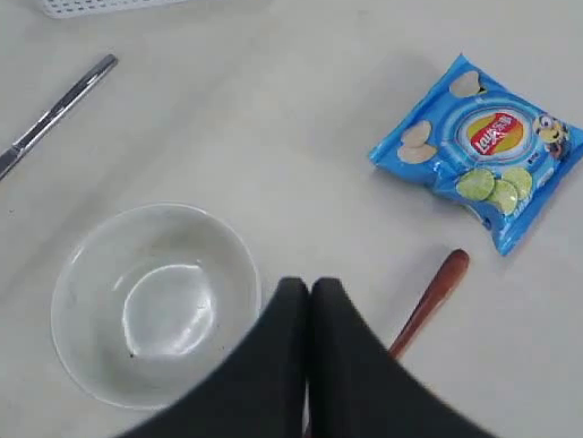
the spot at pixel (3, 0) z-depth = 499 mm
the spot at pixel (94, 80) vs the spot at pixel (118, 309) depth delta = 78 mm
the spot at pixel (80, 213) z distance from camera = 425 mm
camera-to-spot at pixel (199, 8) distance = 496 mm
